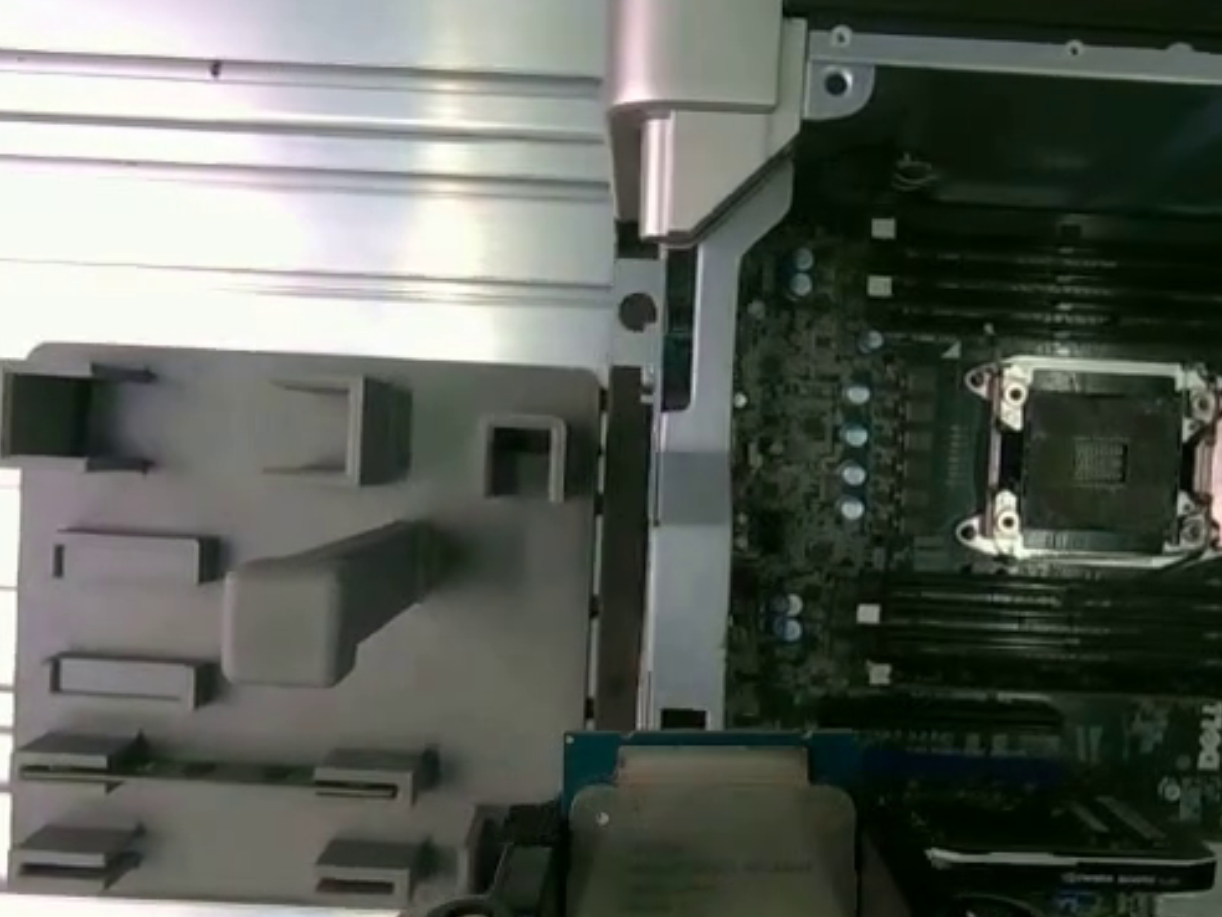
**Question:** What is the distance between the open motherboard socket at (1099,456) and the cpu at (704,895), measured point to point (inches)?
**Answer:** 11 inches

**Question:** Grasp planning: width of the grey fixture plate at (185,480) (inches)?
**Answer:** 9 inches

